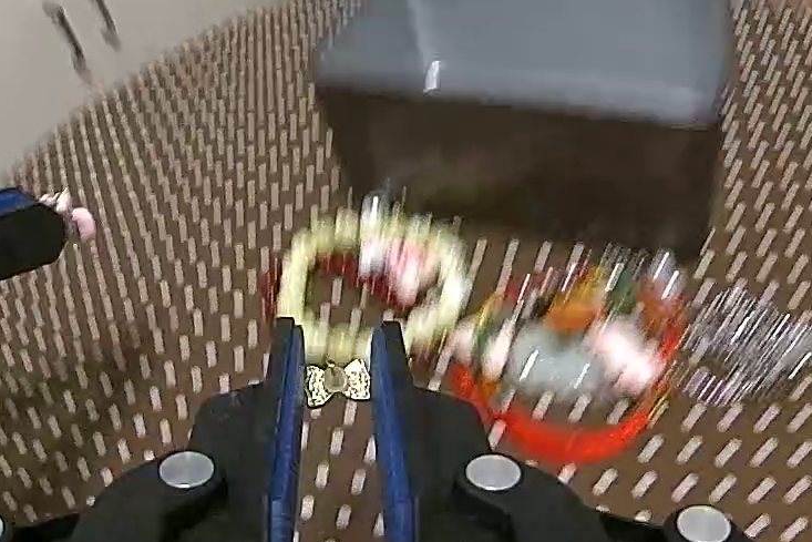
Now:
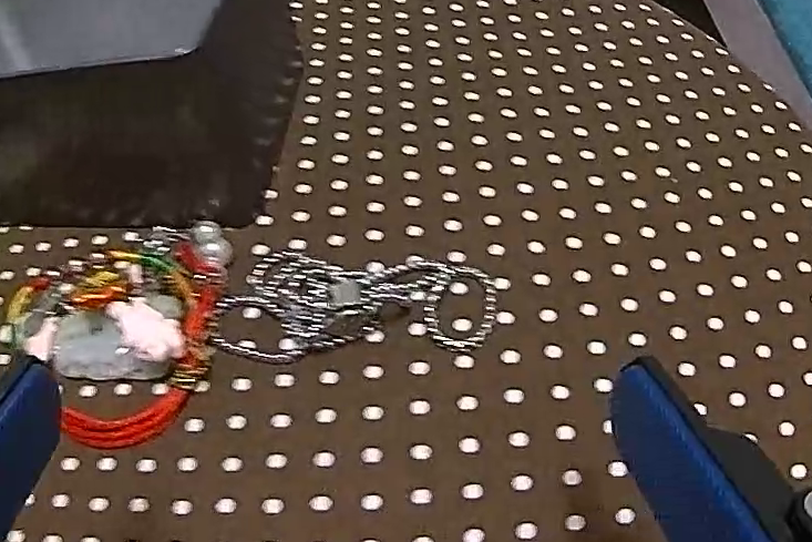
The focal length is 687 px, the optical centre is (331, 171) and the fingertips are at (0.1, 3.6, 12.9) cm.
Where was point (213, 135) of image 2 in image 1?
[690, 182]
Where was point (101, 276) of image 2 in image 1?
[566, 292]
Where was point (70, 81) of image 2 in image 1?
[566, 115]
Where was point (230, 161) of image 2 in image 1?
[691, 201]
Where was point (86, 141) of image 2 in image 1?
[555, 162]
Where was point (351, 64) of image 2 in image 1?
[735, 115]
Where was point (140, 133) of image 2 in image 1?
[611, 164]
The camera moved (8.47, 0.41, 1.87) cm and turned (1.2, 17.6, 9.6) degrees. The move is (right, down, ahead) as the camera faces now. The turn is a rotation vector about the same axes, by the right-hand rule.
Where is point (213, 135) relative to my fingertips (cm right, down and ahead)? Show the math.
Match in image 1: (690, 182)
Lens distortion: too large to triangulate
Estimated depth ≈ 19.5 cm
Right of the camera = (x - centre x) * depth / focal length = (213 - 331) * 19.5 / 687 = -3.3 cm
Down from the camera = (y - centre y) * depth / focal length = (135 - 171) * 19.5 / 687 = -1.0 cm
Offset = (right, down, depth) - fingertips = (-3.3, -1.0, 19.5) - (0.1, 3.6, 12.9) = (-3.4, -4.6, 6.6) cm
If I closed now, would that point be between the fingertips? no
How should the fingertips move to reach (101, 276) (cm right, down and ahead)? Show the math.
Match in image 1: (566, 292)
Lens distortion: too large to triangulate
Estimated depth ≈ 19.1 cm
Right of the camera ≈ -6.7 cm
Down from the camera ≈ 3.1 cm
Offset = (right, down, depth) - fingertips = (-6.7, 3.1, 19.1) - (0.1, 3.6, 12.9) = (-6.8, -0.5, 6.2) cm
If I closed now, would that point be between the fingertips? no
